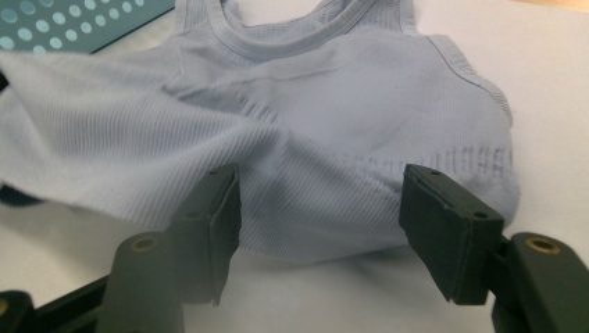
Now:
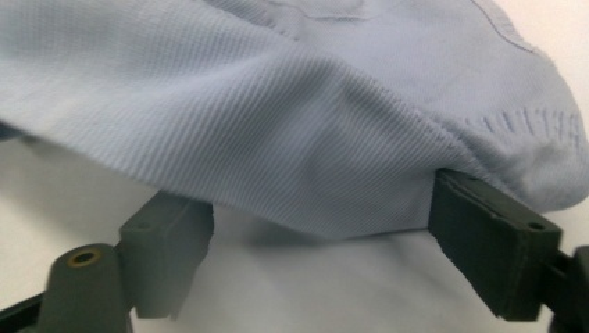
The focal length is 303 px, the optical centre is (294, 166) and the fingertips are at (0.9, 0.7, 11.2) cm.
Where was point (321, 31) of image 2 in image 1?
[294, 89]
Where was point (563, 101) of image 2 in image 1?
[492, 136]
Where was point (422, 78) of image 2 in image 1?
[373, 126]
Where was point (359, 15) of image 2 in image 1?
[329, 67]
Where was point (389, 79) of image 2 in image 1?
[342, 131]
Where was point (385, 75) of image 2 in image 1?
[339, 127]
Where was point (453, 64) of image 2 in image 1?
[404, 108]
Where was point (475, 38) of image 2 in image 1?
[428, 79]
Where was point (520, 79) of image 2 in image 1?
[462, 116]
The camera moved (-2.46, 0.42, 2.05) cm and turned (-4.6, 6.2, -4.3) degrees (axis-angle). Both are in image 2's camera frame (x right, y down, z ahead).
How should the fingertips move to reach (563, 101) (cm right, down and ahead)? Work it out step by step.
Same point in image 1: (492, 136)
Lens distortion: small
Without the rotation = (492, 136) rotated by (4.6, -6.2, 4.3) degrees = (452, 127)
Parallax in x = 452 - 563 = -111 px
Pixels from centre = 452 - 294 = 158 px
Depth = (focal length × move right - pixels from centre × move ahead) / parallax = (303 × (-2.46) - 158 × 2.05) / (-111) = (-745.38 - 323.9) / (-111) = -1069.28 / (-111) = 9.6 cm
Right of the camera = (x - centre x) × depth / focal length = (563 - 294) × 9.6 / 303 = 8.5 cm
Down from the camera = (y - centre y) × depth / focal length = (101 - 166) × 9.6 / 303 = -2.1 cm
Offset = (right, down, depth) - fingertips = (8.5, -2.1, 9.6) - (0.9, 0.7, 11.2) = (7.6, -2.8, -1.6) cm
Between the fingers? no
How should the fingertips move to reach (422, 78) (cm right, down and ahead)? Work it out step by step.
Same point in image 1: (373, 126)
Lens distortion: small
Without the rotation = (373, 126) rotated by (4.6, -6.2, 4.3) degrees = (343, 107)
Parallax in x = 343 - 422 = -79 px
Pixels from centre = 343 - 294 = 49 px
Depth = (focal length × move right - pixels from centre × move ahead) / parallax = (303 × (-2.46) - 49 × 2.05) / (-79) = (-745.38 - 100.45) / (-79) = -845.83 / (-79) = 10.7 cm
Right of the camera = (x - centre x) × depth / focal length = (422 - 294) × 10.7 / 303 = 4.5 cm
Down from the camera = (y - centre y) × depth / focal length = (78 - 166) × 10.7 / 303 = -3.1 cm
Offset = (right, down, depth) - fingertips = (4.5, -3.1, 10.7) - (0.9, 0.7, 11.2) = (3.6, -3.8, -0.5) cm
Between the fingers? no
